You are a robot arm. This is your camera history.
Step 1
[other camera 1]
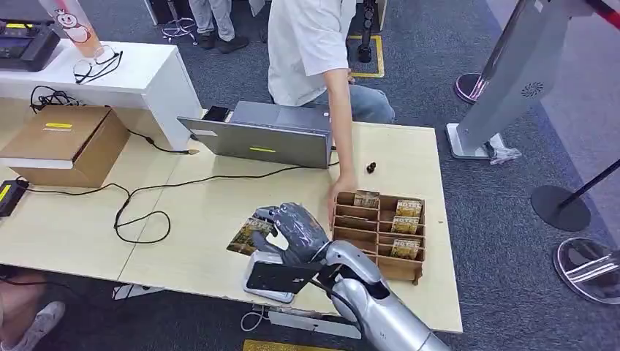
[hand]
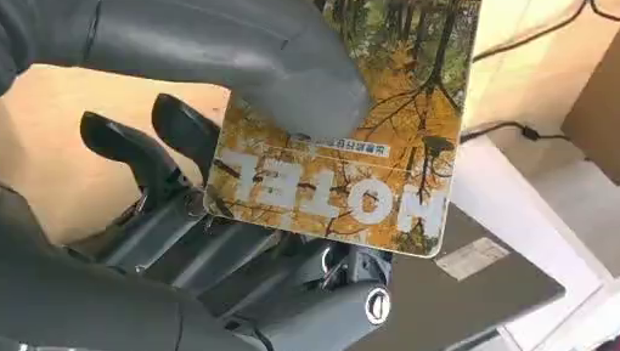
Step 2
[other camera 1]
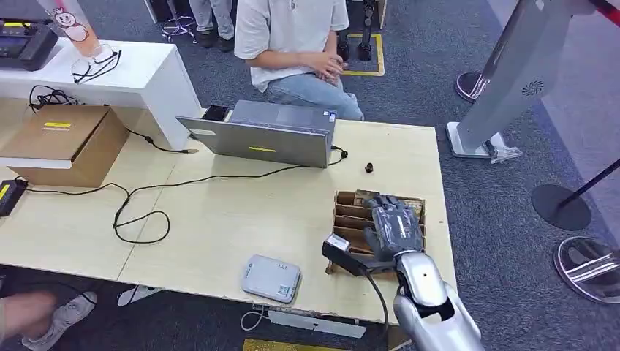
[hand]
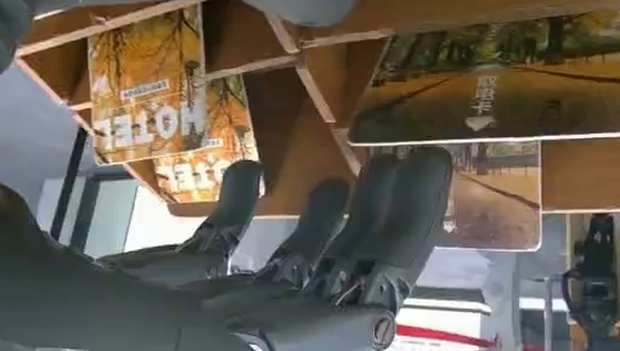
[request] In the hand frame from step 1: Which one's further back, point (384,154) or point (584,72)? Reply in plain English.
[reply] That would be point (584,72).
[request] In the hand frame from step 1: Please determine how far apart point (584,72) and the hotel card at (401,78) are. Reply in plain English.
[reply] Around 64.1 centimetres.
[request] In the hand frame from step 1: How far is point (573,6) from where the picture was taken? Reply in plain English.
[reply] I'd say 53.6 centimetres.
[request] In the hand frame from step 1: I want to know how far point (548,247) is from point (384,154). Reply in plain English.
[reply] Estimated: 49.9 centimetres.
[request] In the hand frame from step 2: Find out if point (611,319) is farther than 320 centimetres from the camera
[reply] No
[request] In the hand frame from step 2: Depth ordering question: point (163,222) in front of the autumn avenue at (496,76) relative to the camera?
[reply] No
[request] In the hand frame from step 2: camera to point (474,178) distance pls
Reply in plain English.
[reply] It's about 15.0 centimetres away.
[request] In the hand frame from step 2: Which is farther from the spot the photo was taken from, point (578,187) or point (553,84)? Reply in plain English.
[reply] Point (578,187) is the more distant one.
